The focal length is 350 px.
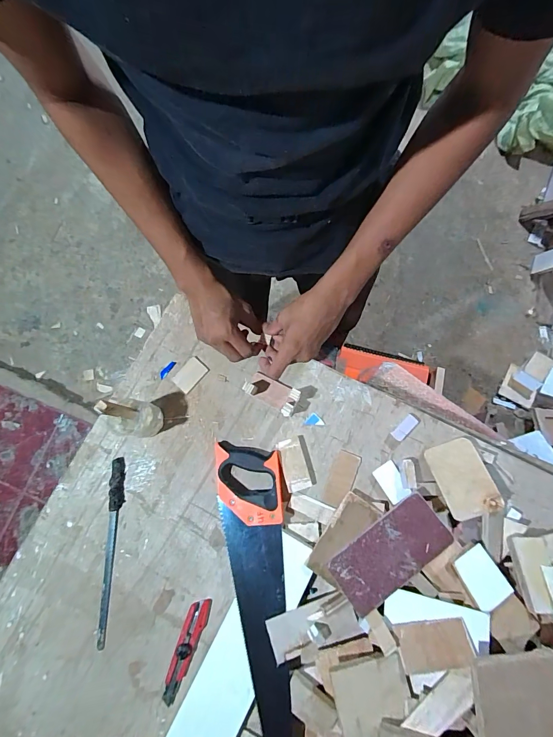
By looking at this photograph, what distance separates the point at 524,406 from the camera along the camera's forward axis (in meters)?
1.34

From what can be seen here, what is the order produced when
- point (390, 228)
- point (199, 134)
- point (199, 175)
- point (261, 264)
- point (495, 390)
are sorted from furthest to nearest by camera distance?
point (495, 390) → point (261, 264) → point (390, 228) → point (199, 175) → point (199, 134)

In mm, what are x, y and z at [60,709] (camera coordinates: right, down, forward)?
(-359, 567, 587)

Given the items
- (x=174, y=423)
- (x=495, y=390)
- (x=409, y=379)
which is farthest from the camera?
(x=495, y=390)

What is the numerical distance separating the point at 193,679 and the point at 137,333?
1175 mm

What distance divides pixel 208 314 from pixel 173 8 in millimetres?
326

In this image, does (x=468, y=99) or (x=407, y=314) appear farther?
(x=407, y=314)

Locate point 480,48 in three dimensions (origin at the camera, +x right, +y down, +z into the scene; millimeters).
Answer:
(177, -278, 307)

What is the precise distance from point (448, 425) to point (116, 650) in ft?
2.31

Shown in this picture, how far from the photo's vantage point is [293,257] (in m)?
0.47

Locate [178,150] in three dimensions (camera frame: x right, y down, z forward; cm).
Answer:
(-9.7, -21.6, 35.1)

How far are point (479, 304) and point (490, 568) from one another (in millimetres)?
1154

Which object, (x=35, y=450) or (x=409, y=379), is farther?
(x=35, y=450)

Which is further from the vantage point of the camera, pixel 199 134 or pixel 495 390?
pixel 495 390

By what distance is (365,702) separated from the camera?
51.8cm

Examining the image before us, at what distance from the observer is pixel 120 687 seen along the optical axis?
591mm

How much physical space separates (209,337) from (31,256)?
4.886 feet

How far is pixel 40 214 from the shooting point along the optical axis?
159.0 cm

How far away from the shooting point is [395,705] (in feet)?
1.71

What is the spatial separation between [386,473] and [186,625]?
0.43m

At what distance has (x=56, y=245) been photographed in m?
1.55

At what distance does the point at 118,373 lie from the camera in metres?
1.41

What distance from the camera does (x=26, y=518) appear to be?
1.22 m
